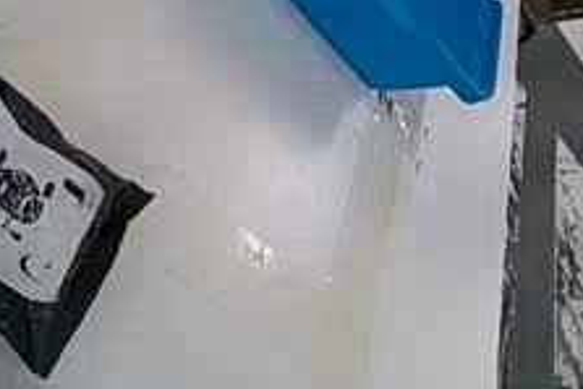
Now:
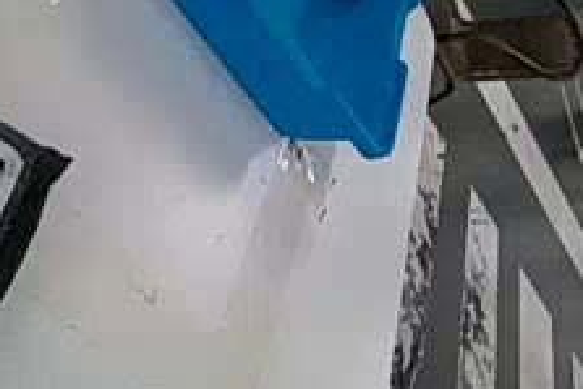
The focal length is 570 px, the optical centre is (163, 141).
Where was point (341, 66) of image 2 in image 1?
[427, 12]
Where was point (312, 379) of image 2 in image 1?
[420, 333]
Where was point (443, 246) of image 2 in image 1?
[528, 200]
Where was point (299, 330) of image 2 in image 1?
[403, 284]
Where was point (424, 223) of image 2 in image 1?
[509, 175]
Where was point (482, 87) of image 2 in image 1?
[564, 28]
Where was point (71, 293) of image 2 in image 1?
[183, 255]
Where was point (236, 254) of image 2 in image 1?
[336, 210]
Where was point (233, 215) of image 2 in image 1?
[330, 171]
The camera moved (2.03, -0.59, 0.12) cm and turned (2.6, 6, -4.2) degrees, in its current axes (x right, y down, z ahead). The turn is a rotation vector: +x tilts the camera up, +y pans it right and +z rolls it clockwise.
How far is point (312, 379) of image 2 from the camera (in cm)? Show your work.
Match in image 1: (420, 333)
Lens distortion: small
With the camera's turn undone = (420, 333) rotated by (-2.6, -6, 4.2) degrees = (340, 370)
Disparity in x = 340 - 312 = 28 px
Pixels from centre = 340 - 163 = 177 px
Depth = (focal length * move right - pixels from centre * move ahead) / disparity = (570 * 2.03 - 177 * 0.12) / 28 = (1157.1 - 21.24) / 28 = 1135.86 / 28 = 40.6 cm
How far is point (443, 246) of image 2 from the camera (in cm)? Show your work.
Match in image 1: (528, 200)
Lens distortion: small
With the camera's turn undone = (528, 200) rotated by (-2.6, -6, 4.2) degrees = (445, 245)
Disparity in x = 445 - 443 = 2 px, too small to triangulate
Depth by eye ~ 258.8 cm
